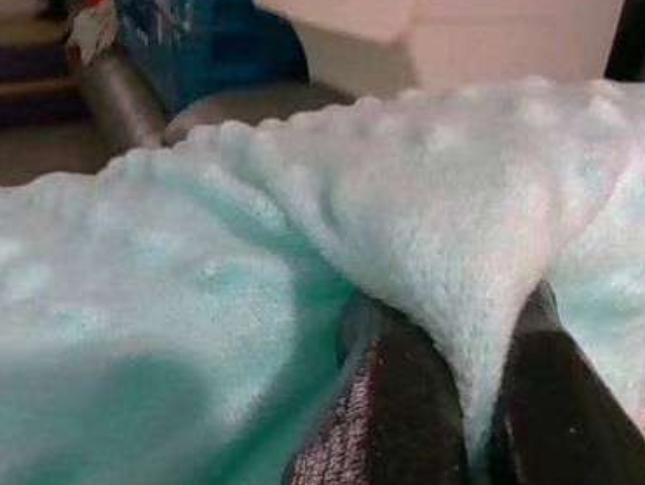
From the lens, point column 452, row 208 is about 8.0 cm away.
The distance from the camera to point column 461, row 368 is 7.0 cm.
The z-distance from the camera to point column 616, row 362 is 11.2 cm.
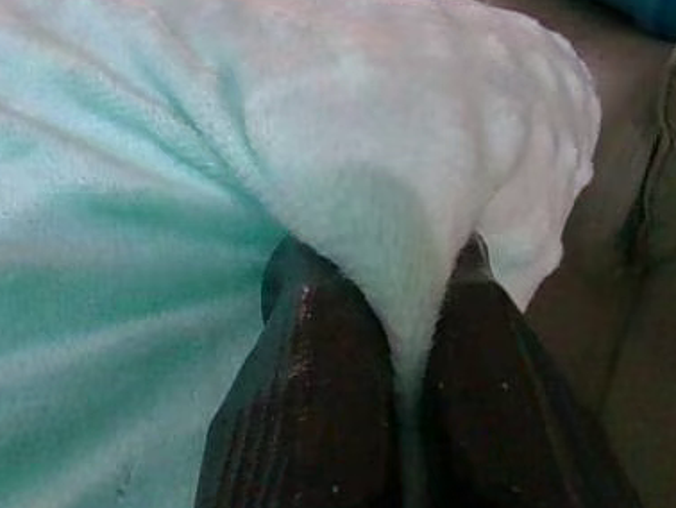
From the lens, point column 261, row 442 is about 6.2 cm away.
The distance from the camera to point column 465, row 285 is 7.4 cm.
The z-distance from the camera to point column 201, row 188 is 9.9 cm.
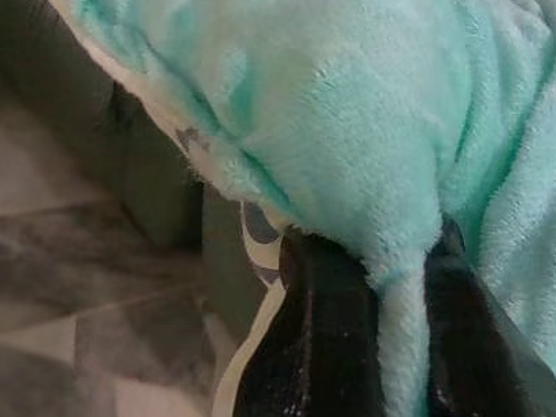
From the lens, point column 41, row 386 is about 98.9 cm away.
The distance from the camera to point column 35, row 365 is 101.4 cm.
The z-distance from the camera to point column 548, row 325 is 8.8 cm.
